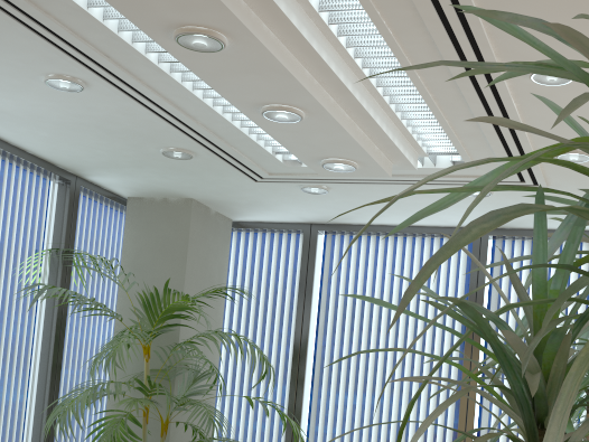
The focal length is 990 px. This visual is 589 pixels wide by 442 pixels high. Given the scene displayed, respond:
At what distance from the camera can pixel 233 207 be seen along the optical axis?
334 inches

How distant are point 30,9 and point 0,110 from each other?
1816mm

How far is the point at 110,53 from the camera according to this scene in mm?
5168

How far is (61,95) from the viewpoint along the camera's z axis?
5947 millimetres

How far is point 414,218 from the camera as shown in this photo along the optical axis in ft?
4.66

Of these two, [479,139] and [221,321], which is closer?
[479,139]

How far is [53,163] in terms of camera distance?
7.62 metres

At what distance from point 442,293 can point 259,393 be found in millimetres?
1886

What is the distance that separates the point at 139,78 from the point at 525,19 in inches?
178

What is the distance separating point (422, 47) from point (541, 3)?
710 mm

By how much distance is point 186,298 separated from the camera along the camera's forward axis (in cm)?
690

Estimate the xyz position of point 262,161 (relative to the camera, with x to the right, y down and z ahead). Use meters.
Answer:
(-0.21, -0.39, 6.91)

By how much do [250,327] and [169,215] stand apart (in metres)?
1.31

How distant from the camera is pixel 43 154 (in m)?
7.39

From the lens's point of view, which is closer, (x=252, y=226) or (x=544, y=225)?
(x=544, y=225)

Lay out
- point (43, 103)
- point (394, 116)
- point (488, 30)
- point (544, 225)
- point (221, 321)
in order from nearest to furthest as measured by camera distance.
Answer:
point (544, 225)
point (488, 30)
point (394, 116)
point (43, 103)
point (221, 321)

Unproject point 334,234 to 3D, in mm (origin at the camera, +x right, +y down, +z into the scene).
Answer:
(356, 123, 8867)

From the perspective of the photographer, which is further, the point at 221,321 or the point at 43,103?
the point at 221,321

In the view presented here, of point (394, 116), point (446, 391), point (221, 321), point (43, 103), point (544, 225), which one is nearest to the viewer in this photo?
point (544, 225)

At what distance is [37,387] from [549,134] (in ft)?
22.5

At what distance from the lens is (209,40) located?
4253 mm

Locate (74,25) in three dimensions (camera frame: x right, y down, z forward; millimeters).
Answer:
(-1009, -888, 4856)

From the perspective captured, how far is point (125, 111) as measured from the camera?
6.11 m
